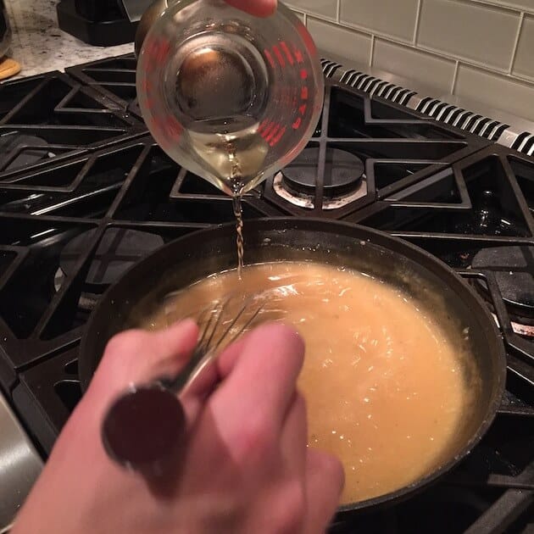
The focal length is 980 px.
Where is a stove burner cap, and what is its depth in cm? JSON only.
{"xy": [108, 253], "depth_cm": 80.9}
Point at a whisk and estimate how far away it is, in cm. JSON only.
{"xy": [158, 402], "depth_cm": 43.5}
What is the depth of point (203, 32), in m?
0.766
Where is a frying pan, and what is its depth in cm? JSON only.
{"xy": [333, 252], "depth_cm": 79.3}
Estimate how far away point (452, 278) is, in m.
0.702
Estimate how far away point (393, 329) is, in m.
0.760
